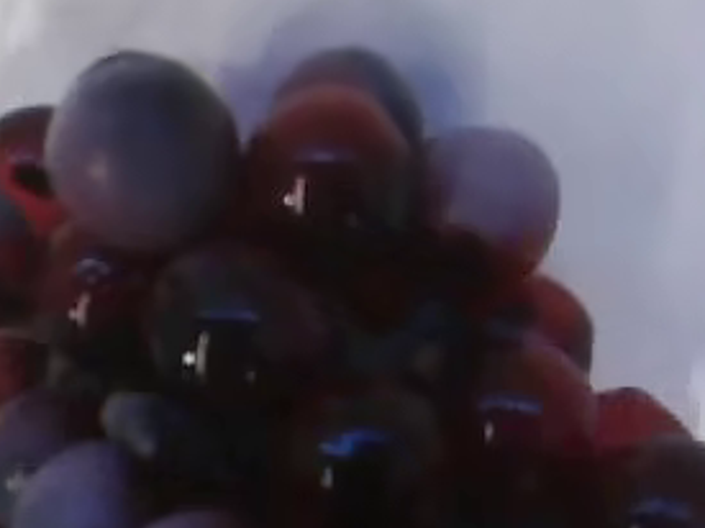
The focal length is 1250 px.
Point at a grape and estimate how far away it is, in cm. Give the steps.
Position in the image: (142, 134)
Opposite edges: (72, 83), (210, 221)
Size in the image = √((210 - 72)² + (221 - 83)²) = 195 px
True size ≈ 1.9 cm
Distance from the camera = focal length · true size / size in the image = 1250 · 1.9 / 195 = 12.2 cm
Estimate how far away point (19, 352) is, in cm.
14.9
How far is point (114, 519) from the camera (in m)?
0.124
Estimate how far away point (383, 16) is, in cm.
16.1
